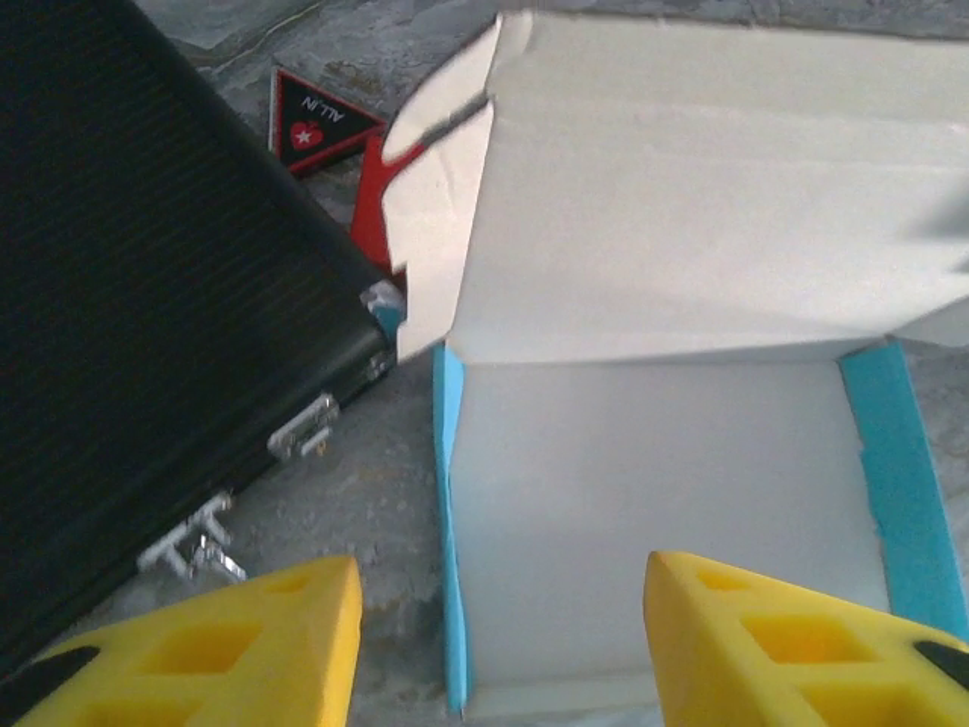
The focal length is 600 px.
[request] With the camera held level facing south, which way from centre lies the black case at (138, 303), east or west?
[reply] east
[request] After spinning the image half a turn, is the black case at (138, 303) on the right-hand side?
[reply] yes
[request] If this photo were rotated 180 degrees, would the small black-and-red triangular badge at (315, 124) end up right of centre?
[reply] yes
